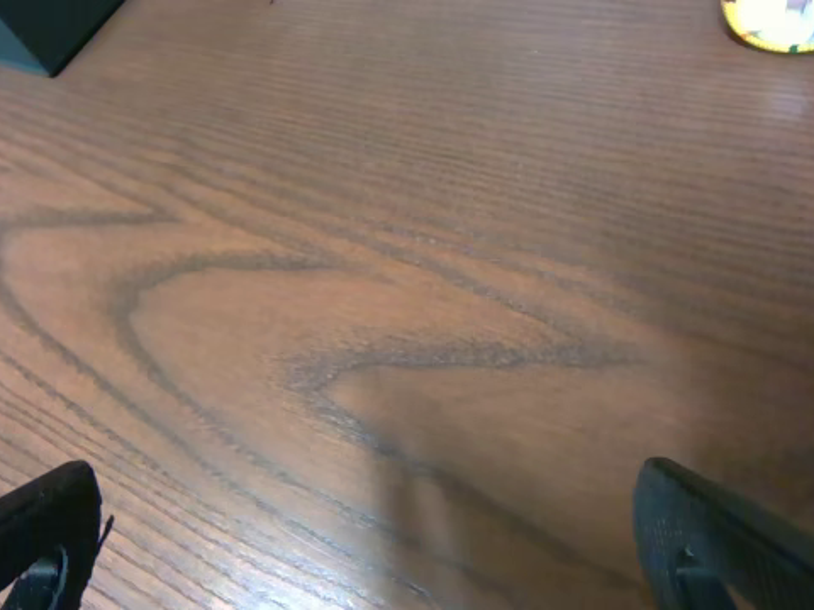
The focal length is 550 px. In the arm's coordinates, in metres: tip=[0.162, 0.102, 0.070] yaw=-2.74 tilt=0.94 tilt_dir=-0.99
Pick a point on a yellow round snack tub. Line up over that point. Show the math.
Yellow round snack tub: at (789, 26)
Where the gripper would land: (425, 544)
Offset right in the image ≈ 0.143 m
Offset up in the image ≈ 0.171 m
Image right, in the arm's axes = (cos(yaw), sin(yaw)) = (cos(-2.74), sin(-2.74)) = (-0.920, -0.391)
Image up, in the arm's axes = (-sin(yaw), cos(yaw)) = (0.391, -0.920)
Move = offset right · image right + offset up · image up = 0.143 · (-0.920, -0.391) + 0.171 · (0.391, -0.920) = (-0.065, -0.213) m
New position = tip + move = (0.162, 0.102) + (-0.065, -0.213) = (0.097, -0.111) m
Distance to move = √((-0.065)² + (-0.213)²) = 0.223 m
Lined up already (within 0.02 m)? 0.223 ≥ 0.02, so no
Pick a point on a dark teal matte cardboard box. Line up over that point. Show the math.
Dark teal matte cardboard box: at (27, 33)
Where the gripper would land: (425, 544)
Offset right in the image ≈ -0.202 m
Offset up in the image ≈ 0.254 m
Image right, in the arm's axes = (cos(yaw), sin(yaw)) = (cos(-2.74), sin(-2.74)) = (-0.920, -0.391)
Image up, in the arm's axes = (-sin(yaw), cos(yaw)) = (0.391, -0.920)
Move = offset right · image right + offset up · image up = -0.202 · (-0.920, -0.391) + 0.254 · (0.391, -0.920) = (0.285, -0.155) m
New position = tip + move = (0.162, 0.102) + (0.285, -0.155) = (0.447, -0.053) m
Distance to move = √(0.285² + (-0.155)²) = 0.324 m
Lined up already (within 0.02 m)? 0.324 ≥ 0.02, so no
